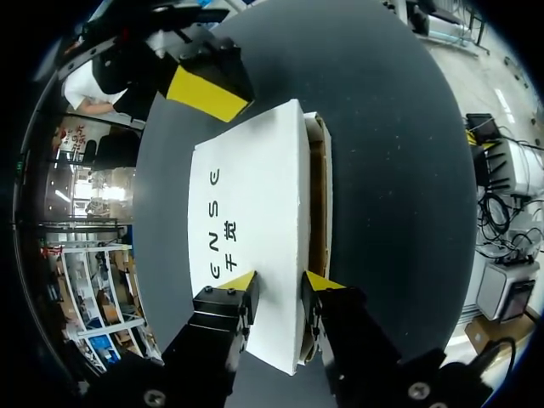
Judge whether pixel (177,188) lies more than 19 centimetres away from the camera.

yes

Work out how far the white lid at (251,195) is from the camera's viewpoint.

12 centimetres

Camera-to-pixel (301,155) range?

11 centimetres

